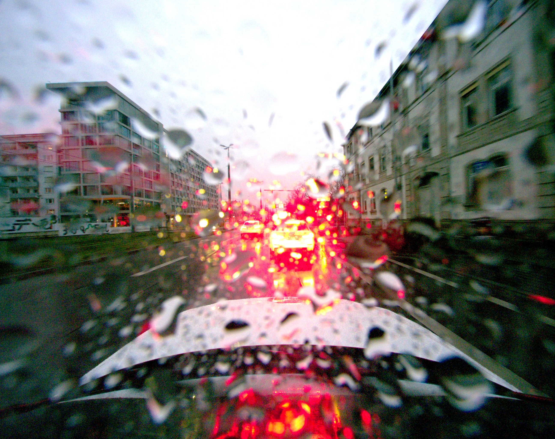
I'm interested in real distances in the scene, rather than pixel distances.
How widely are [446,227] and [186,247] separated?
15176mm

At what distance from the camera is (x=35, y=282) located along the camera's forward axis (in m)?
5.46

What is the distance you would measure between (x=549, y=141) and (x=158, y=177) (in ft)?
263

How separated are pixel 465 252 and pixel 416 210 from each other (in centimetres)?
824

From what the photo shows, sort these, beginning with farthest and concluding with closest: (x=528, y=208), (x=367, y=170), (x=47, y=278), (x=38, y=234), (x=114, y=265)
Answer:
1. (x=38, y=234)
2. (x=367, y=170)
3. (x=528, y=208)
4. (x=114, y=265)
5. (x=47, y=278)

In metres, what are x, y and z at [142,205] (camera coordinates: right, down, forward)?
(-40.56, -3.61, 60.46)

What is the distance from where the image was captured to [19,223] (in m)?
27.9

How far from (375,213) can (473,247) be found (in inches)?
582

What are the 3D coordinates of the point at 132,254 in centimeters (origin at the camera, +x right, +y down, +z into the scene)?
(-699, 167, 972)

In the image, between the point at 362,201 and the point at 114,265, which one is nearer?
the point at 114,265

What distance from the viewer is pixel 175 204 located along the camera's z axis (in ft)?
244

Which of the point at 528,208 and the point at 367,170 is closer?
the point at 528,208

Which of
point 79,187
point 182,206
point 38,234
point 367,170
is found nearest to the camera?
point 367,170

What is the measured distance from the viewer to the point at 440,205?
13122 millimetres

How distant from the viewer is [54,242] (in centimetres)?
1913

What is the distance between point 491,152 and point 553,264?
20.8 ft

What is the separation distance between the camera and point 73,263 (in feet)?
23.7

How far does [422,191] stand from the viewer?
14.9 meters

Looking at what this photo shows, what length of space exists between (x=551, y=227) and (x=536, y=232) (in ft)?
1.68

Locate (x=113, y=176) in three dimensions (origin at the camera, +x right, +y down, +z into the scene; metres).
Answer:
(-41.95, -10.31, 51.93)

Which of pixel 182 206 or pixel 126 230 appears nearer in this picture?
pixel 126 230

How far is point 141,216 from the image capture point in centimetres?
5272

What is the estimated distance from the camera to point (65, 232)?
3310 cm
